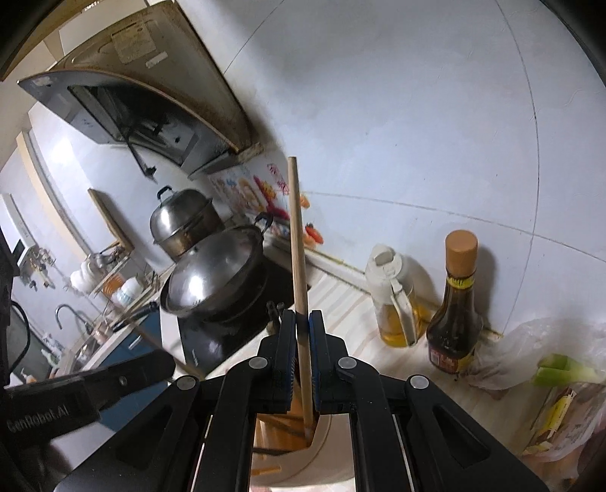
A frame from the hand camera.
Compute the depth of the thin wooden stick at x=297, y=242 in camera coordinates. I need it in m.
Around 0.14 m
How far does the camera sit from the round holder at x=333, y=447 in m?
Around 0.15 m
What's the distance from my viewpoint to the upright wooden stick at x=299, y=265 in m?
Around 0.14 m
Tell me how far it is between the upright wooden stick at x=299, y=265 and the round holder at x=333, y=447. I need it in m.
Around 0.16 m
